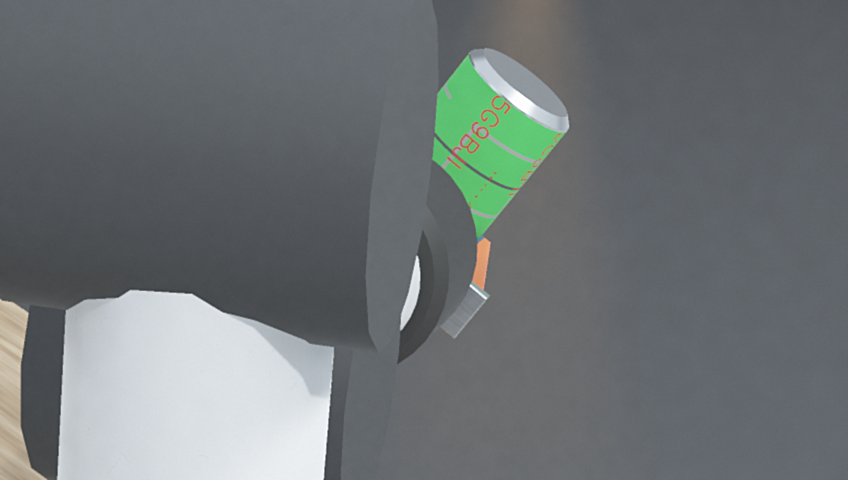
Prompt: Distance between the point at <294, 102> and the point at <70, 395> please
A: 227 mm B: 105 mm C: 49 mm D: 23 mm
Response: B

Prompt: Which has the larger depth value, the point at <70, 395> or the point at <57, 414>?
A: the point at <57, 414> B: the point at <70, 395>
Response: A

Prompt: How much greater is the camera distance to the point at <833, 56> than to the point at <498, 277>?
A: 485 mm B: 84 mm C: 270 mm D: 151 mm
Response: A

